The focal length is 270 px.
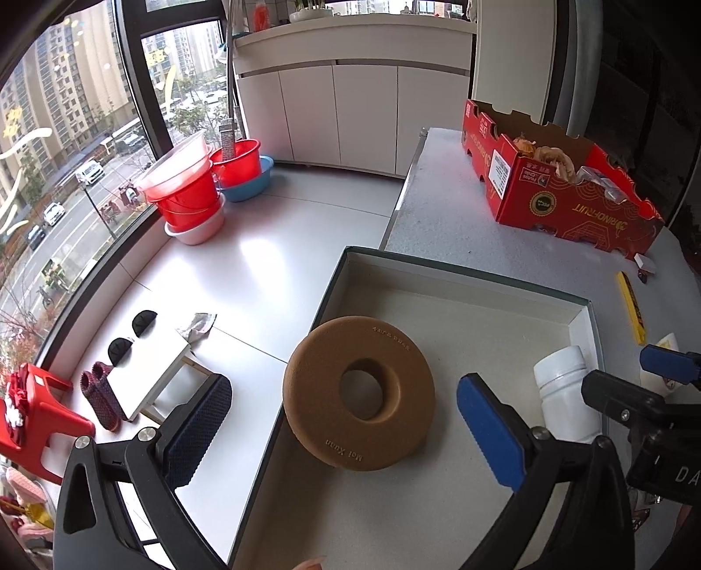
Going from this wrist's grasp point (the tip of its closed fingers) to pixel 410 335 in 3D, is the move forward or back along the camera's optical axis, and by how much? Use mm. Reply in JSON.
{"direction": "forward", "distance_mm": 53}

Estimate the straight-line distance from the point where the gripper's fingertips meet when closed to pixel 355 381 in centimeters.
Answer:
4.0

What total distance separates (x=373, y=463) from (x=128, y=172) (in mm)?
1459

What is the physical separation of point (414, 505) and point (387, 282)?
0.158 metres

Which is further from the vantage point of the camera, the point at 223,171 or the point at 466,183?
the point at 223,171

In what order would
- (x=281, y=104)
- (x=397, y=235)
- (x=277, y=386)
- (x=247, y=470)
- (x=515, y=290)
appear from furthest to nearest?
(x=281, y=104)
(x=277, y=386)
(x=247, y=470)
(x=397, y=235)
(x=515, y=290)

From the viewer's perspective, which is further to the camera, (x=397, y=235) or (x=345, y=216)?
(x=345, y=216)

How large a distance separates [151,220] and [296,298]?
0.877 metres

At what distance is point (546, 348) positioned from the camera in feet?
0.547

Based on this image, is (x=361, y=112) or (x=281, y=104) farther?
(x=281, y=104)

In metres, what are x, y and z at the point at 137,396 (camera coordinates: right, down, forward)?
(-0.525, 0.247, 0.504)

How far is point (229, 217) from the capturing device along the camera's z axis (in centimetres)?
119.6

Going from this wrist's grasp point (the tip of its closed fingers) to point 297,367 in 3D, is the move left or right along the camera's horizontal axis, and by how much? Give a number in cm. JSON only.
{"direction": "left", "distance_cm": 2.2}

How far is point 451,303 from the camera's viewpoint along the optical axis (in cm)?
19.7

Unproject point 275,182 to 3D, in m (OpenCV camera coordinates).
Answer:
(-0.377, -0.639, 1.348)

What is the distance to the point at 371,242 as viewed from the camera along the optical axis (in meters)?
1.019

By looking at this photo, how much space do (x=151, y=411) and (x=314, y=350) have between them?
74.2cm

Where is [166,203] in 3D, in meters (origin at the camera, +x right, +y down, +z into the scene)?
(-0.741, -0.398, 0.893)

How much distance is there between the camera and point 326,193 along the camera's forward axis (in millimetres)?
1239

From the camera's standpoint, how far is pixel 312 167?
1.415 meters

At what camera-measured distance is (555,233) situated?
243 mm

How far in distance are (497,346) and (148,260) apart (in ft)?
4.700

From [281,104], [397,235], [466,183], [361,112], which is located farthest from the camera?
[281,104]

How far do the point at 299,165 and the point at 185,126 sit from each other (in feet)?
2.372

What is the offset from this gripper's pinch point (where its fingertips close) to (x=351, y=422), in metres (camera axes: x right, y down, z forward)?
(0.004, 0.025, -0.009)

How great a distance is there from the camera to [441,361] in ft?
0.558

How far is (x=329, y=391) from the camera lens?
12.5cm
